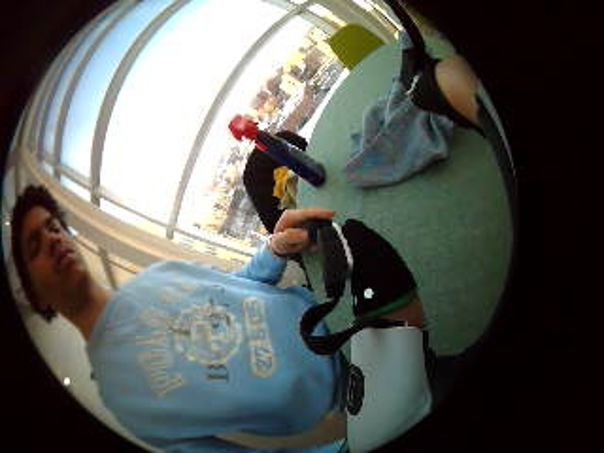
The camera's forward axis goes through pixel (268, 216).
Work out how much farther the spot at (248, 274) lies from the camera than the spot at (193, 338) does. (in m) 0.246 m, approximately.
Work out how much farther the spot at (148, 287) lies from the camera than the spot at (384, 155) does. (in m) 0.055 m, approximately.
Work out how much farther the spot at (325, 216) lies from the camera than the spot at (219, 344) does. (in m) 0.098 m, approximately.
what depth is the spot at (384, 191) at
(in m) Estimated at 0.188 m.
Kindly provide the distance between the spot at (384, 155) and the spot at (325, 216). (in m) ~0.149 m
